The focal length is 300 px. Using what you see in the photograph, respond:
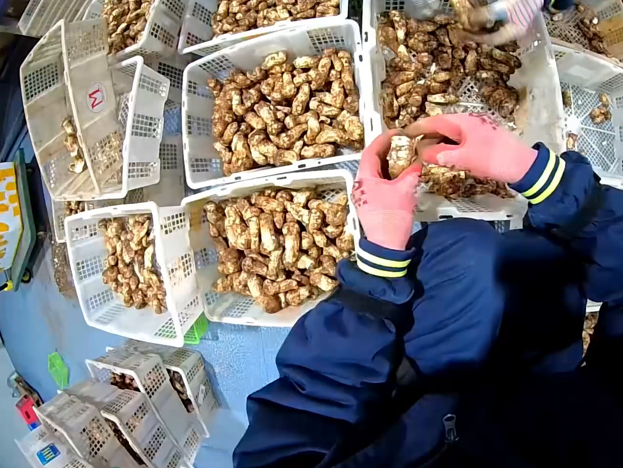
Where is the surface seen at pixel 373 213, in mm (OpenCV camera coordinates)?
(68, -22, 319)

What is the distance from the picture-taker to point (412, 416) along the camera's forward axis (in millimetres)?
202

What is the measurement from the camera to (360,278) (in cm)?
31.1

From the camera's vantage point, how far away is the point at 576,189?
7.58 inches

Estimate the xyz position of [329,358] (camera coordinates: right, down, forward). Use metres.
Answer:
(0.015, 0.131, 0.294)

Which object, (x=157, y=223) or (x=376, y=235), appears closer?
(x=376, y=235)

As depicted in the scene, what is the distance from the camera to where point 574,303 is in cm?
25.3

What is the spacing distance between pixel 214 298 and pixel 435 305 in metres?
0.65

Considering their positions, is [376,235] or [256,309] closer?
[376,235]

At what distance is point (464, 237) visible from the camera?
33.7 cm

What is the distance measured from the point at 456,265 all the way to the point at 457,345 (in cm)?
10.7

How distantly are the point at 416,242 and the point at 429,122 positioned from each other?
16.5cm

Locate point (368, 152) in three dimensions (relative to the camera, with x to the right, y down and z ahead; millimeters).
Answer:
(63, -94, 326)

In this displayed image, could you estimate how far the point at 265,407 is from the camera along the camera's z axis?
10.65 inches

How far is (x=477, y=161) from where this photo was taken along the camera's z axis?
0.842ft

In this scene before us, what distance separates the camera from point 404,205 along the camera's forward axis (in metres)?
0.32

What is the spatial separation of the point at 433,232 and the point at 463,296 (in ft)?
0.31

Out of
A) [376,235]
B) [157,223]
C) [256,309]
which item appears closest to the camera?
[376,235]

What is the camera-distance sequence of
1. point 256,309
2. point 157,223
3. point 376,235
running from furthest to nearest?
point 256,309 → point 157,223 → point 376,235

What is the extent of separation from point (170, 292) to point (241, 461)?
0.48m

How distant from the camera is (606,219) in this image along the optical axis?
175 mm

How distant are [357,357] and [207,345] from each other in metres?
0.85
